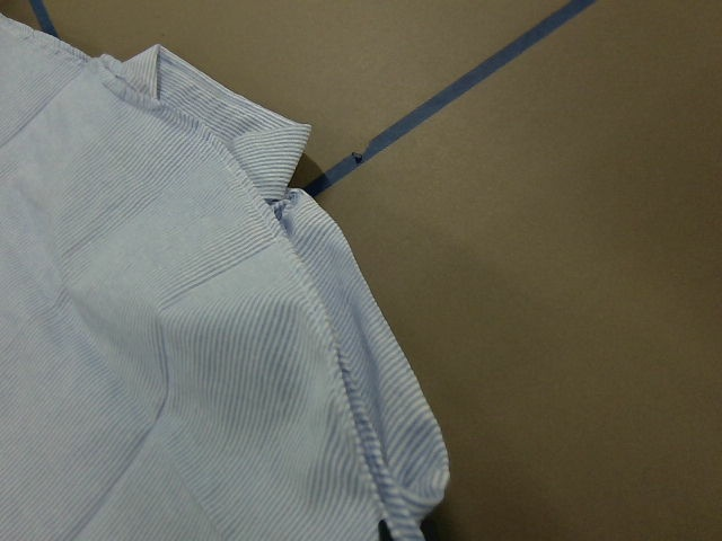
Point to the collar.
(214, 129)
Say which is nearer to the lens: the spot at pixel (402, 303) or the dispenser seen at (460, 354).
I can't find the dispenser in this picture.
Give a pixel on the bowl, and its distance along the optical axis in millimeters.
I'd need a view that shows the bowl, and this one doesn't.
How far away from the viewer does the spot at pixel (131, 360) sit?
267 mm.
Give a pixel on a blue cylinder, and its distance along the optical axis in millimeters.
I can't find the blue cylinder in this picture.
